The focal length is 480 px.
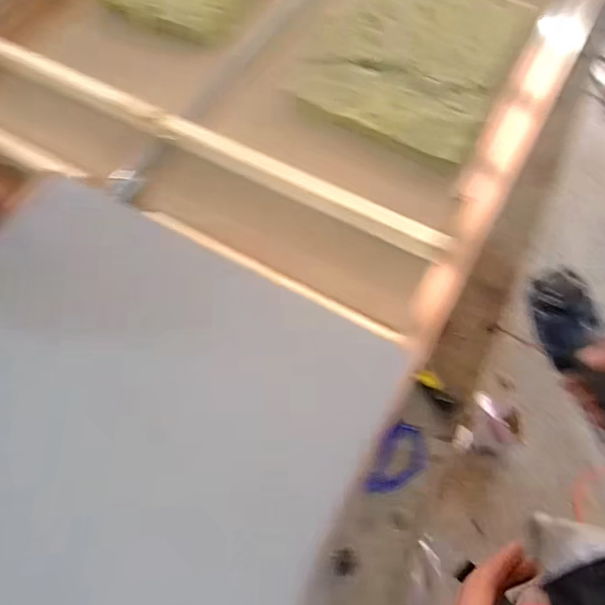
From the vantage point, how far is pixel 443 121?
2.406ft

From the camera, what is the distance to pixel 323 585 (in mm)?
628

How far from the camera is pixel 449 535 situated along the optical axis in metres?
1.409

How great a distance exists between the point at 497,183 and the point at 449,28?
15.78 inches

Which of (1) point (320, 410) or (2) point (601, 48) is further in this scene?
(2) point (601, 48)

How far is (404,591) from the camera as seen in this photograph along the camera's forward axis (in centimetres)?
61.9

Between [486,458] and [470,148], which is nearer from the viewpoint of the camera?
[470,148]

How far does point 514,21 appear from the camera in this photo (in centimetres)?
81.3

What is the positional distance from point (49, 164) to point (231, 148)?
28.8cm

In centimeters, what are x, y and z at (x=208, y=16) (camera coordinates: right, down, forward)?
(-18.9, -57.9, 94.2)

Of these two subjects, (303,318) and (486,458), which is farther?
(486,458)

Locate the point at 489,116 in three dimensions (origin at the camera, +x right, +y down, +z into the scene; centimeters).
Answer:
(29.5, -29.3, 71.2)

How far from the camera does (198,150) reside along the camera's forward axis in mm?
769

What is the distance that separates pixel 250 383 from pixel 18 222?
39.4 cm

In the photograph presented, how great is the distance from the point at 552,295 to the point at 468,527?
1.141 m

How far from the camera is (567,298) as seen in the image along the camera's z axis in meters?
0.468

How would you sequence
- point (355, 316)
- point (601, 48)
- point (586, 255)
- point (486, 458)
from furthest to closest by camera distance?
point (586, 255) > point (486, 458) > point (601, 48) > point (355, 316)

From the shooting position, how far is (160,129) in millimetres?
781

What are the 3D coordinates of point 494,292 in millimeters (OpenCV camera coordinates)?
(320, -16, 781)

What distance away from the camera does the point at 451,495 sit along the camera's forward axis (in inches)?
55.78

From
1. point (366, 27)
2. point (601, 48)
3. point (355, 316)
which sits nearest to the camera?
point (355, 316)

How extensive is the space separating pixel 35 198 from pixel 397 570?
27.31 inches

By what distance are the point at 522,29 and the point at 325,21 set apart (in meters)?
0.368
